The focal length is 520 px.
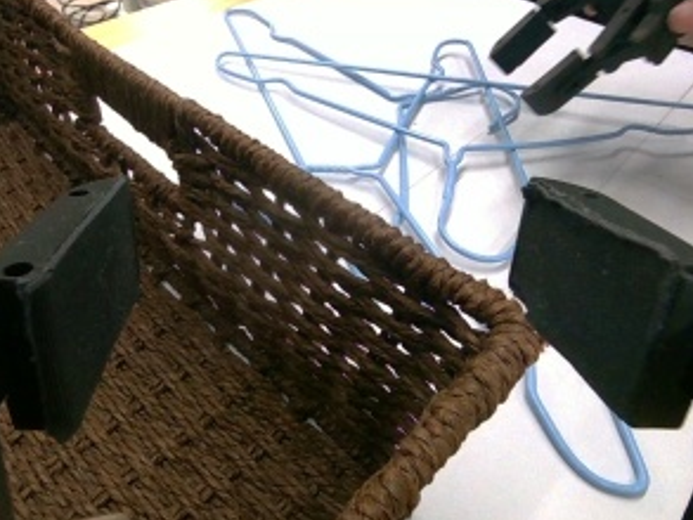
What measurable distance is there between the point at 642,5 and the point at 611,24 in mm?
16

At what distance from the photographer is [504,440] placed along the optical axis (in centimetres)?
23.8

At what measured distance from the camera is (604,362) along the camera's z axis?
8.8 cm

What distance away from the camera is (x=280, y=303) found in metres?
0.20

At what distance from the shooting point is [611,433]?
0.812 feet

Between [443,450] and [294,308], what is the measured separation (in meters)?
0.10

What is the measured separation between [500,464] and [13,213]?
291 millimetres

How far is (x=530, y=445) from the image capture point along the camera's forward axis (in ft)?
0.78

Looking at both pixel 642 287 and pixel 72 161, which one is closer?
pixel 642 287

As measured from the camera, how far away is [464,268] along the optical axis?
308mm

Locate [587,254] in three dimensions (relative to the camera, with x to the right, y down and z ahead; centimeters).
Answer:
(4.0, -0.1, 9.1)

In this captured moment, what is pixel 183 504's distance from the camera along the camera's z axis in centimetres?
19.4

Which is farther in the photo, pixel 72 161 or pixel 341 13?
pixel 341 13

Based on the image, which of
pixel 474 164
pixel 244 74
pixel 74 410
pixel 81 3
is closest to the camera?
pixel 74 410

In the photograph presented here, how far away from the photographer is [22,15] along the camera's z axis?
0.25 meters

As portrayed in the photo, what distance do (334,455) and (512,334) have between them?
12.1 centimetres

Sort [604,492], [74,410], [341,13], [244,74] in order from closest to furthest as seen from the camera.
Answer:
[74,410]
[604,492]
[244,74]
[341,13]

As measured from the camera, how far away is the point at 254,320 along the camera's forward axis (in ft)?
0.70

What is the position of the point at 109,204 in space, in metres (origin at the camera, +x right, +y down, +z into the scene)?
(-0.043, -0.010, 0.089)

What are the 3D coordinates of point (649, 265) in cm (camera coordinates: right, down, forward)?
(4.4, 0.1, 7.9)

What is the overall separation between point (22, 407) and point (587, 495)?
8.97 inches

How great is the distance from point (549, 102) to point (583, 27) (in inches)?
11.52

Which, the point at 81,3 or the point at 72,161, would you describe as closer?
the point at 72,161
